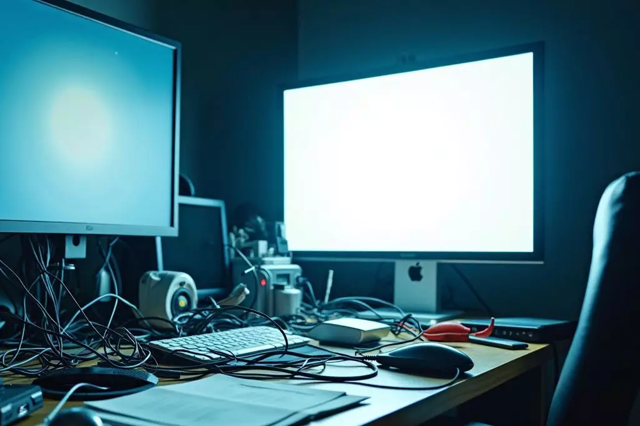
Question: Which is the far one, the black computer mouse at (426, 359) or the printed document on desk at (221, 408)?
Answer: The black computer mouse.

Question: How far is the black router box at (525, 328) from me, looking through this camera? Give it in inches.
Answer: About 55.5 inches.

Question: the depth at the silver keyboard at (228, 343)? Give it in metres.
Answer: About 1.228 metres.

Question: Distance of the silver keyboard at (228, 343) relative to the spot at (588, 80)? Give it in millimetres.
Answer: About 971 millimetres.

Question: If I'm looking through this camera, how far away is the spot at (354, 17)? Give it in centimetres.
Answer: About 208.8 centimetres.

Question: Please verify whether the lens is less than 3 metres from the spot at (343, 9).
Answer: Yes.

